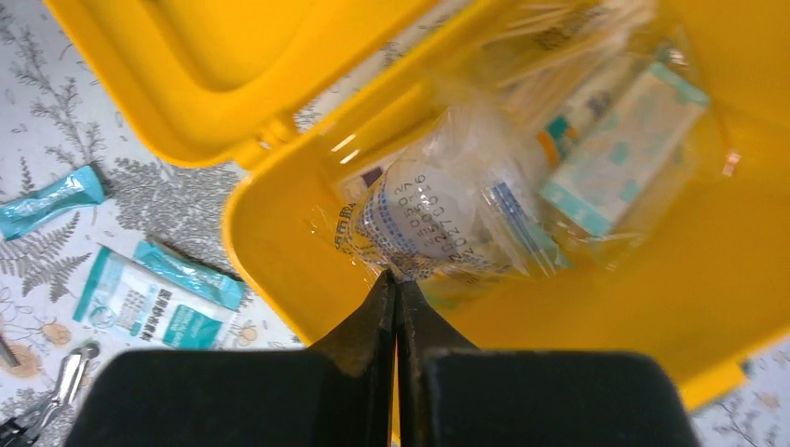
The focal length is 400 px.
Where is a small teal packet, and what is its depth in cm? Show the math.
Location: (201, 279)
Opposite edges: (135, 250), (242, 299)
Span in the image = √((242 - 135)² + (299 - 250)²) = 118 px
Actual span ≈ 7.5 cm
Depth = focal length × actual span / span in the image = 400 × 7.5 / 118 = 25.4 cm
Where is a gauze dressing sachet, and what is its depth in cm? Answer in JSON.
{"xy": [135, 304], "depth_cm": 27.3}
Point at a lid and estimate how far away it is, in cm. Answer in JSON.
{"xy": [210, 47], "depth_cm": 15.8}
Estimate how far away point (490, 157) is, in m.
0.174
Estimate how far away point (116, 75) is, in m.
0.138
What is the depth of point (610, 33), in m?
0.195
